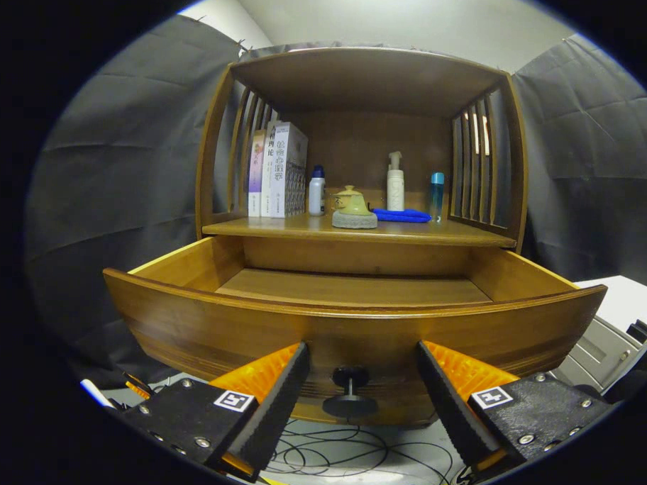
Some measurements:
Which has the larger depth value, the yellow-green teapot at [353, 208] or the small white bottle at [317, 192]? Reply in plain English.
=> I think the small white bottle.
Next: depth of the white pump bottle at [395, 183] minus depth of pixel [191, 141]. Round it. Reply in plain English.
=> Approximately -30 cm.
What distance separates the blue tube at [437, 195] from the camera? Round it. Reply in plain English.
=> About 52 cm.
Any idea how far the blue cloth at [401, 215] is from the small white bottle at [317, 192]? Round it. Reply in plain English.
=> approx 21 cm
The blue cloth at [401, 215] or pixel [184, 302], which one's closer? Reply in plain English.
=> Pixel [184, 302] is nearer the lens.
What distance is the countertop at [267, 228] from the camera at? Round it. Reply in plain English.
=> It's roughly 37 cm from the lens.
